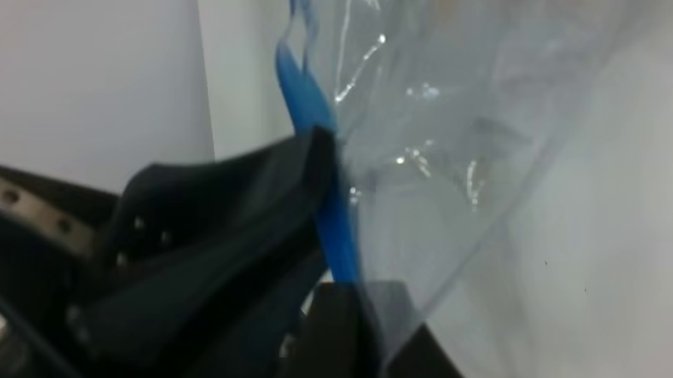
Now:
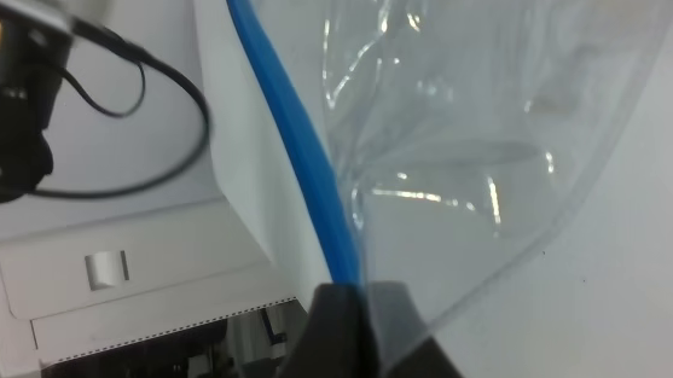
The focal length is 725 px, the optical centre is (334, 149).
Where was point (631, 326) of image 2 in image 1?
[631, 335]
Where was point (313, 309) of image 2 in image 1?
on the gripper
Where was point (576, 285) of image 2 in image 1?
[577, 294]
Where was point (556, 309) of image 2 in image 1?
[557, 318]
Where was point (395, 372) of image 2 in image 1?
on the gripper
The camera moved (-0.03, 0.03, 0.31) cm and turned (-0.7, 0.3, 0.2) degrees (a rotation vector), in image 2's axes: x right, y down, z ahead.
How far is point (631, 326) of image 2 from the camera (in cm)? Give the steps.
In image 1: (631, 335)
Lens distortion: small
Without the rotation = (631, 335) rotated by (0.7, -0.3, -0.2) degrees = (626, 324)
Disparity in x = 626 - 631 = -5 px, too small to triangulate
Estimated depth: about 25.2 cm
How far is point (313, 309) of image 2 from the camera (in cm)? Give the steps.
In image 1: it moves with the camera, so can't triangulate
Estimated depth: about 10.5 cm
